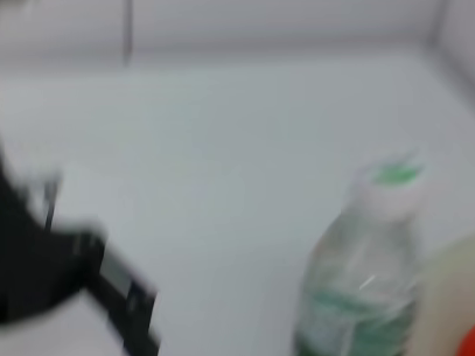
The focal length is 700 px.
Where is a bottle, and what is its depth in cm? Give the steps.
Location: (358, 300)
Edge pixels: (302, 286), (416, 304)
Span in pixels = sqrt((416 - 302)^2 + (304 - 286)^2) = 115 px
Actual span: about 5.6 cm
Depth = focal length * actual span / span in pixels = 700 * 5.6 / 115 = 34.1 cm
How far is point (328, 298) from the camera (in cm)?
34.8
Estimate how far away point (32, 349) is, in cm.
46.2
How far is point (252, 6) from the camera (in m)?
0.772
